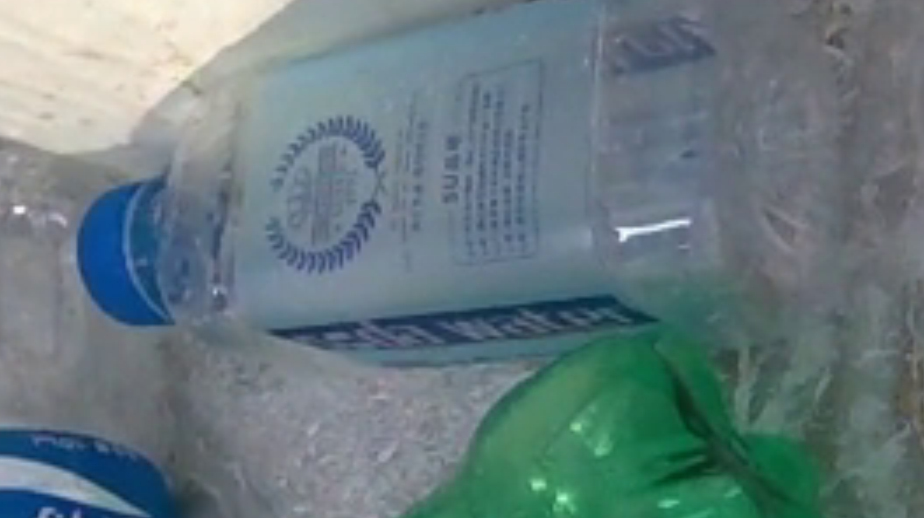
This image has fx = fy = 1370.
Compared with the spot now at the image centre, does the blue cap at (120, 239) slip out of the picture later or earlier when the camera turns right? Format: JSON
Answer:
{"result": "earlier"}
Someone named the side of the blue-labelled bottle at (540, 176) that the blue cap at (120, 239) is on and got it wrong. Which side did they name, right or left? Format: JSON
Answer:
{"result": "right"}
